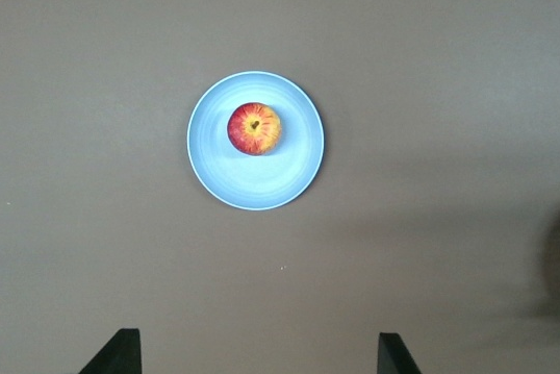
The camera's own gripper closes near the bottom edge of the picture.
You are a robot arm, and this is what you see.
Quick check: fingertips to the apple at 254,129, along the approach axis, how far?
It's 38.8 centimeters.
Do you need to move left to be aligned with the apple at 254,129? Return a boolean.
True
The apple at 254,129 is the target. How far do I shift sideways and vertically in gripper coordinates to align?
The gripper should go 3.2 centimeters to the left and 12.7 centimeters up.
